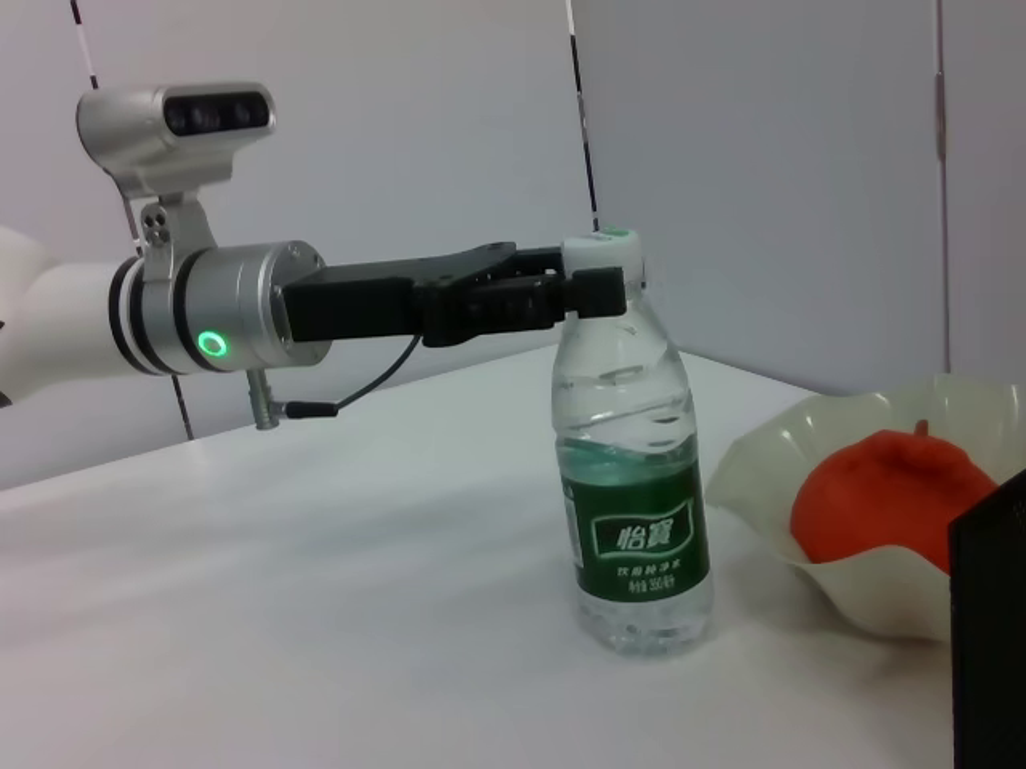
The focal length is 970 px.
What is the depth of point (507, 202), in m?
0.895
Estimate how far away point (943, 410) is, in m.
0.506
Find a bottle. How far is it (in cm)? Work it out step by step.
Position in the image: (627, 463)
Opposite edges: (601, 235), (652, 650)
Span in the image = √((652 − 601)² + (650 − 235)²) = 418 px
Actual span ≈ 17.7 cm
Depth = focal length × actual span / span in the image = 970 × 17.7 / 418 = 41.1 cm
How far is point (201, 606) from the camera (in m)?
0.528
